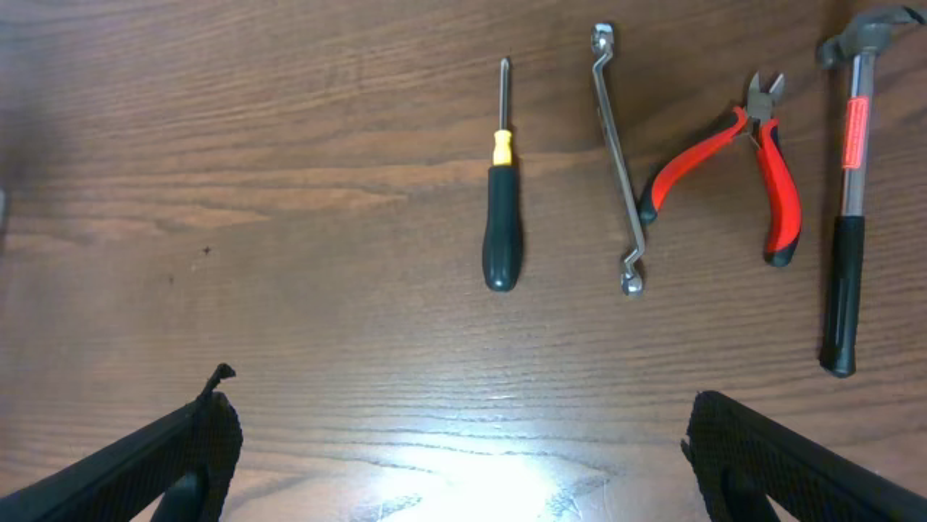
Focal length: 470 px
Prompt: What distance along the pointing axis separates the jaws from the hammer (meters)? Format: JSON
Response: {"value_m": 0.155}

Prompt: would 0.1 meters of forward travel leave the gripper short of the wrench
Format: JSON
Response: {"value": true}

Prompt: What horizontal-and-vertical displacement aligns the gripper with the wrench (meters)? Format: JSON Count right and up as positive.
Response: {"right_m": 0.092, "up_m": 0.009}

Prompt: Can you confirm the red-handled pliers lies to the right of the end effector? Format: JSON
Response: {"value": true}

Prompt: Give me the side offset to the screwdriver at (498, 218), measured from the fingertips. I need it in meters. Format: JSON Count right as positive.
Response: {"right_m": 0.023}

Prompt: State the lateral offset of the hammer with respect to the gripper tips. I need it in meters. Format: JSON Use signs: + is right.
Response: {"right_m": 0.194}

